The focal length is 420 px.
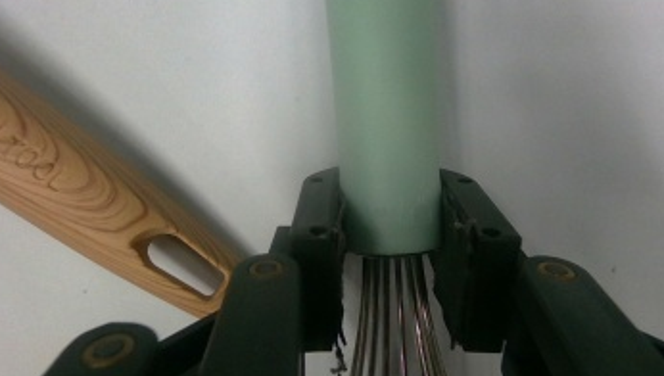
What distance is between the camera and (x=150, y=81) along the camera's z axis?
0.358ft

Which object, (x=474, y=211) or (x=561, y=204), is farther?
(x=561, y=204)

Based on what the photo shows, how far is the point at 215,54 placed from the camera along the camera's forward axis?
10.7 centimetres

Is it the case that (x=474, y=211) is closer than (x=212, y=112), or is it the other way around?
(x=474, y=211)

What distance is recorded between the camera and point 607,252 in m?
0.11

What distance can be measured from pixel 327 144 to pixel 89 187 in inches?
2.20

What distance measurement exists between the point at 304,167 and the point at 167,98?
0.04 meters

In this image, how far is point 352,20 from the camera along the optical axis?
7.9cm

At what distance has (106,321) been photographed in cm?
11.8

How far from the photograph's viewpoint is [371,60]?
0.08m

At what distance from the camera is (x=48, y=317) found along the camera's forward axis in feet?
0.39

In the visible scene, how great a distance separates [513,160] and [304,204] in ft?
0.19

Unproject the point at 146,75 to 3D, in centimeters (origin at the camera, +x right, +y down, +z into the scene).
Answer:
(-4.8, -2.9, 10.9)

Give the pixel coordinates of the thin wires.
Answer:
[390,340]

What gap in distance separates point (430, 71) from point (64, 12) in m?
0.10

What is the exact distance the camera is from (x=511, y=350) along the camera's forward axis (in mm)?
73

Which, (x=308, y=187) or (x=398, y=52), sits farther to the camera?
(x=308, y=187)

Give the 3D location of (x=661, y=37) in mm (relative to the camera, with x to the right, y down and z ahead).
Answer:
(81, -37, 100)
